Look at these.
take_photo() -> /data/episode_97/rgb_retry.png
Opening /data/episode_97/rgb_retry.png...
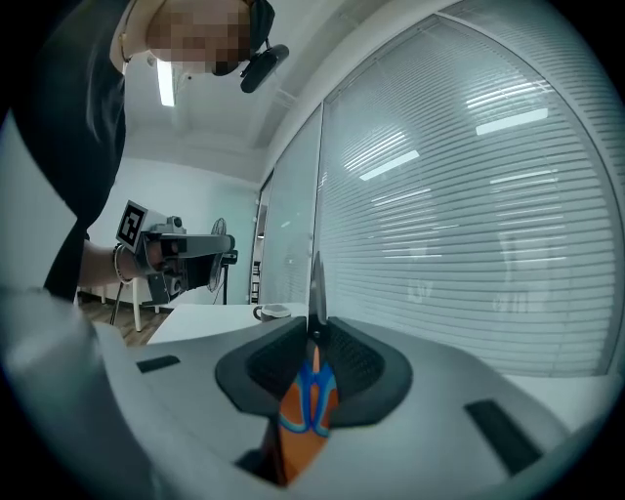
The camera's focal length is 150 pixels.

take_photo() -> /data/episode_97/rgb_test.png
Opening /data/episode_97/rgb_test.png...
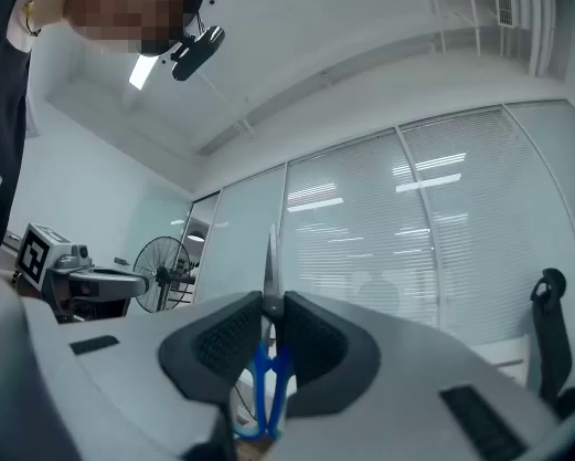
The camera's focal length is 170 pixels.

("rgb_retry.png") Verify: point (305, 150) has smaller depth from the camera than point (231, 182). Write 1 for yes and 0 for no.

1

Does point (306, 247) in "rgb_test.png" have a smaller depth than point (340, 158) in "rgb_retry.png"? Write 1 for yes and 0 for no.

0

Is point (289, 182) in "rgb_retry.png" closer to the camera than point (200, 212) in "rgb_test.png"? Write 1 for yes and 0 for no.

1

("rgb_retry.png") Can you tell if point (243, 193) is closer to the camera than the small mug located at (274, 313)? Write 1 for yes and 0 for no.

0

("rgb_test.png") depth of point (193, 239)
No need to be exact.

248 centimeters

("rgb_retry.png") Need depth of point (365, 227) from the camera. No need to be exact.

55 centimeters

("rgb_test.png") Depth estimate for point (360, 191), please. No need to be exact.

112 centimeters

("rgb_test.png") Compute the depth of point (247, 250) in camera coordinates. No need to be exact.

148 centimeters

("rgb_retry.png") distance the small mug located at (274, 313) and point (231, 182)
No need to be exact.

257 centimeters

